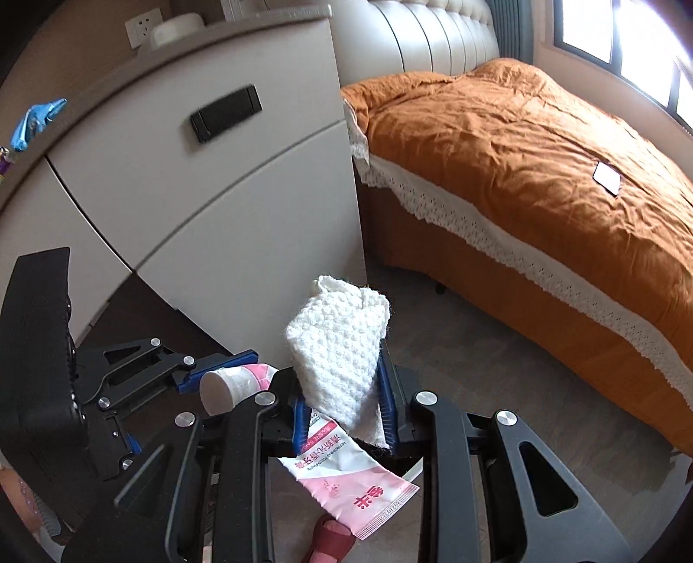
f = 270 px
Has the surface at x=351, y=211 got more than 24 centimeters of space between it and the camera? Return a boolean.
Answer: True
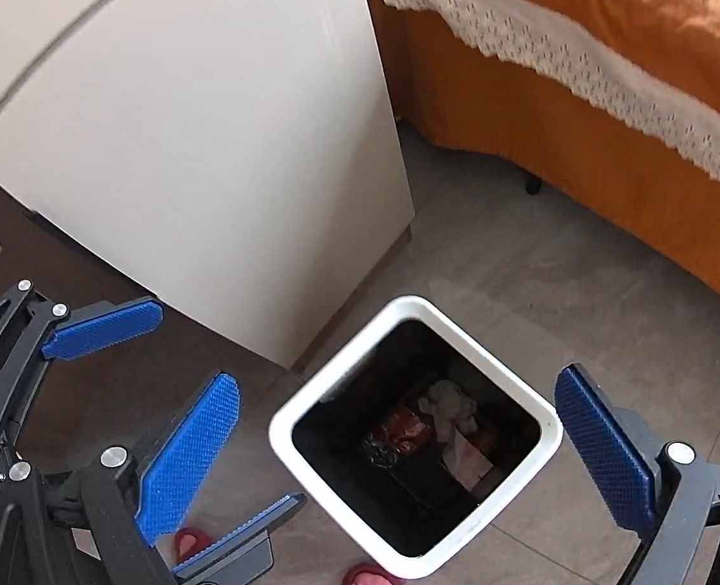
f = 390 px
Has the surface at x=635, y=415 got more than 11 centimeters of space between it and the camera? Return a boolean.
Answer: False
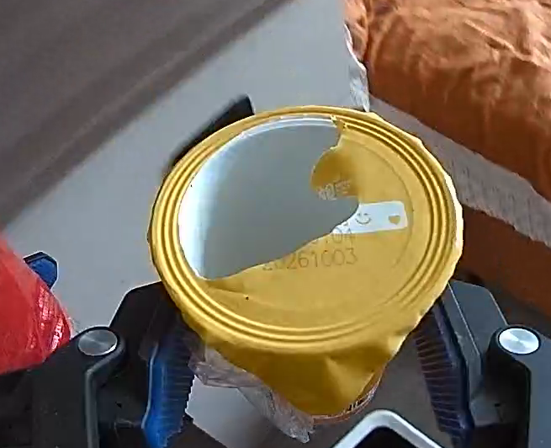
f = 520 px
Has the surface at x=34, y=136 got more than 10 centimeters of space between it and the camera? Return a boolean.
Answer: True
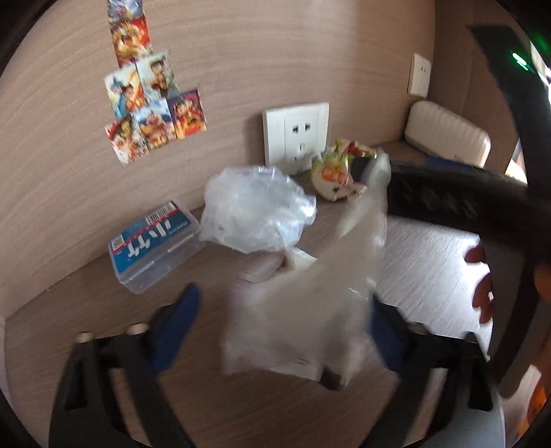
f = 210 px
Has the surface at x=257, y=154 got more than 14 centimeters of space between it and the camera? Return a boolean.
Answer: True
